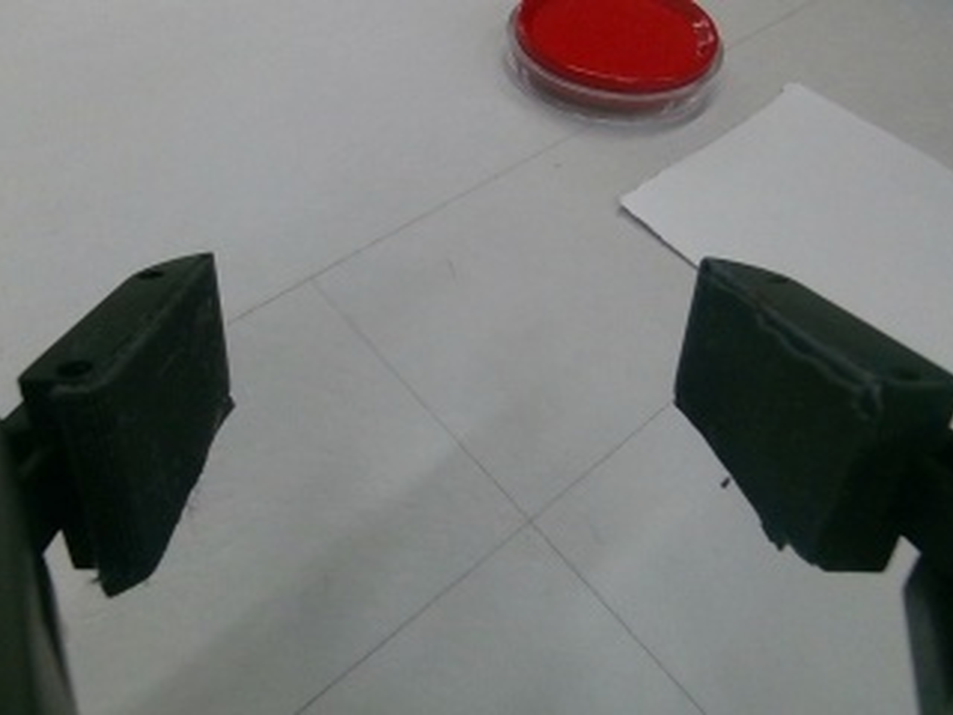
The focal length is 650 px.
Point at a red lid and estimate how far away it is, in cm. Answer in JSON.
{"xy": [623, 46], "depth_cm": 23.7}
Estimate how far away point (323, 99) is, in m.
0.236
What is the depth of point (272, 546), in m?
0.145
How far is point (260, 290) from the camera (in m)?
0.186
